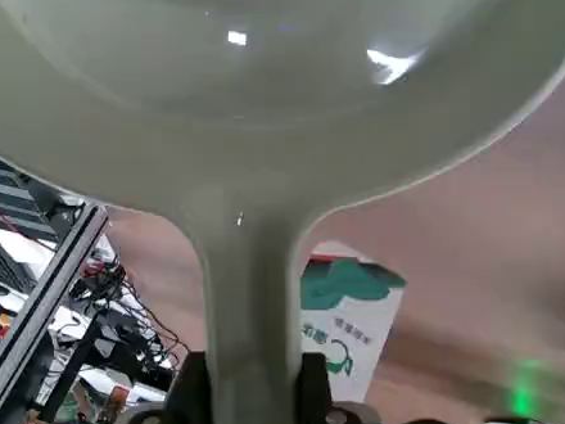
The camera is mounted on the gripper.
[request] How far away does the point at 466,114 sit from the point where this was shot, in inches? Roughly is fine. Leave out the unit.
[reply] 6
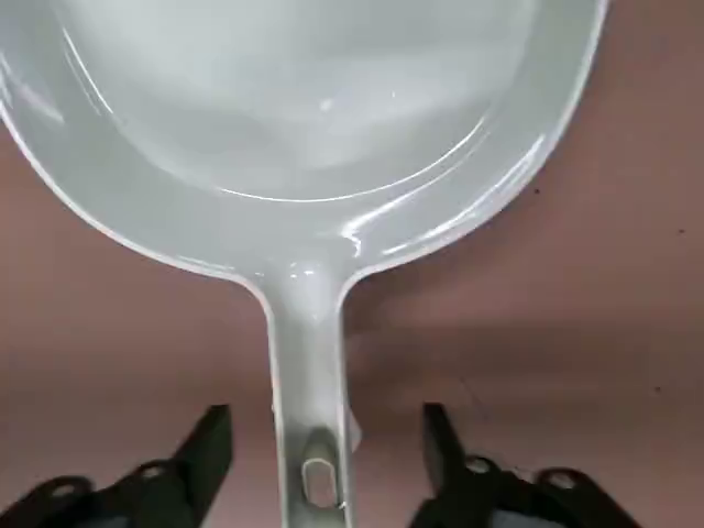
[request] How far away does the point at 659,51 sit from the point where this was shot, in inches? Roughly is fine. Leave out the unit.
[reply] 7
